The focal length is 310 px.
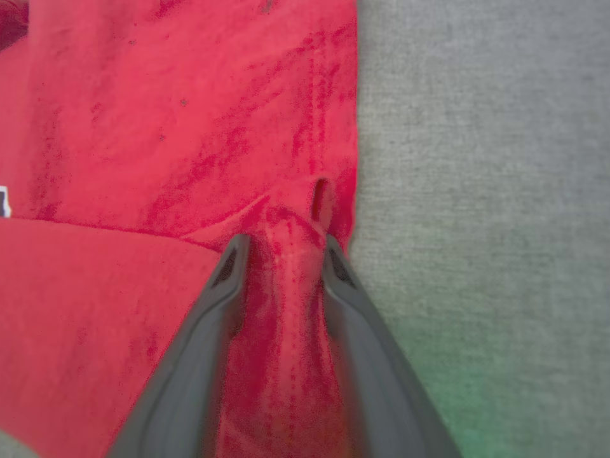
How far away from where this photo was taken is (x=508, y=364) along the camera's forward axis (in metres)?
0.087

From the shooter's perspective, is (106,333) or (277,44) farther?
(277,44)

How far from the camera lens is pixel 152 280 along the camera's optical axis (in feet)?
0.358

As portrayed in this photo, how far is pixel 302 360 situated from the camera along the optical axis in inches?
3.58

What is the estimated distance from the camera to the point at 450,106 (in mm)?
113

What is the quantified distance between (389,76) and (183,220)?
96mm

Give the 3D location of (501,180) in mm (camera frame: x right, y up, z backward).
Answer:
(62, 15, -102)

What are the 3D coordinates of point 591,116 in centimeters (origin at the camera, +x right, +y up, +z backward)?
(9.5, 3.7, -10.6)

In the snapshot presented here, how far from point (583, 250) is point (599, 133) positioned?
0.042 m

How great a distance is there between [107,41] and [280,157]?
0.124 metres

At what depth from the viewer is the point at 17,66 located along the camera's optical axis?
159 mm

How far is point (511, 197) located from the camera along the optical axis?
3.94 inches

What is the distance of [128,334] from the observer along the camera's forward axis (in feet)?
0.342

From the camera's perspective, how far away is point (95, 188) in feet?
0.404

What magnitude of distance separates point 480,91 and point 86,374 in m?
0.172

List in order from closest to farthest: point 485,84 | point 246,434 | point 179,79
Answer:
point 246,434 < point 485,84 < point 179,79

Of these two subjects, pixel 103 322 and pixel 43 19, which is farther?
pixel 43 19

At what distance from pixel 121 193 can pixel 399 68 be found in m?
0.121

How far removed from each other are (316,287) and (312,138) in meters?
0.056

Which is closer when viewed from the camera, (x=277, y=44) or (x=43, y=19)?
(x=277, y=44)

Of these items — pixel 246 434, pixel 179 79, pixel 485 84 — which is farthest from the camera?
pixel 179 79

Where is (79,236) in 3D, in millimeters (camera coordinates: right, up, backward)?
(-91, -3, -117)

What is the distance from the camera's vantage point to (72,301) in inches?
4.34
